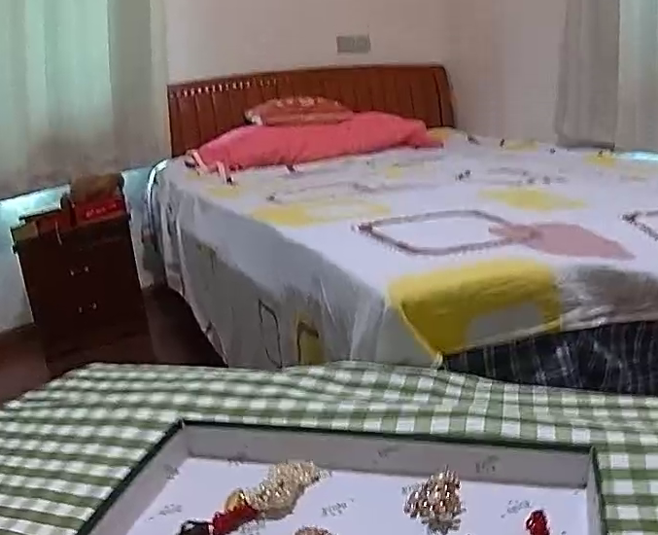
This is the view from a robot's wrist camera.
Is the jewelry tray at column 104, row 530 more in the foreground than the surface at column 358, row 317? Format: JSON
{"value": true}
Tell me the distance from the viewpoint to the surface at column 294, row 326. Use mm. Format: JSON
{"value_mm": 885}
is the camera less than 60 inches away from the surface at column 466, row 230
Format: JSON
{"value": true}
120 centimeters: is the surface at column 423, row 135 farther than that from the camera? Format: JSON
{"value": true}
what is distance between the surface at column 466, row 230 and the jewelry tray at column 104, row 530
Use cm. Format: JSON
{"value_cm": 66.2}
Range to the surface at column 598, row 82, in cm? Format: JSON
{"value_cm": 195.1}
